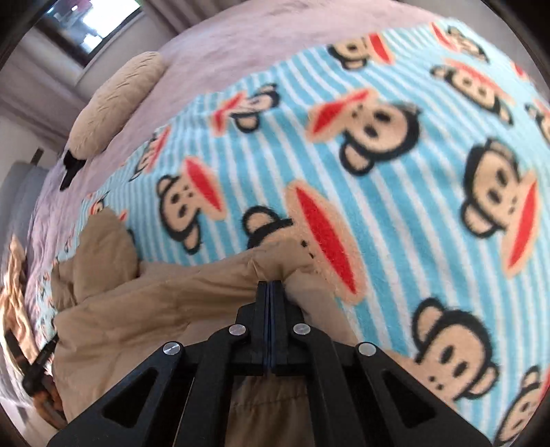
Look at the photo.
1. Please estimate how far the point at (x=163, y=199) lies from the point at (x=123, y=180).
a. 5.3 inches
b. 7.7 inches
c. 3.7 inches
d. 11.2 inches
a
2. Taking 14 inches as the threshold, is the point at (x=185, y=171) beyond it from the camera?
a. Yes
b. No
b
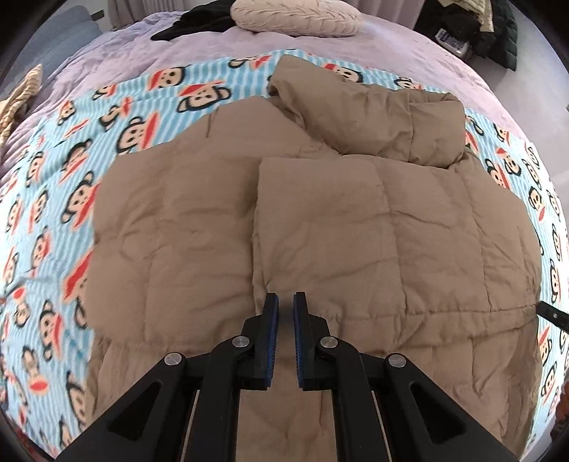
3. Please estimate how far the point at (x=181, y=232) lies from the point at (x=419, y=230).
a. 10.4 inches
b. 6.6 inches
b
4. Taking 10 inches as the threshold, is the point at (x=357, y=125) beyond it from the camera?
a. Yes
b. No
b
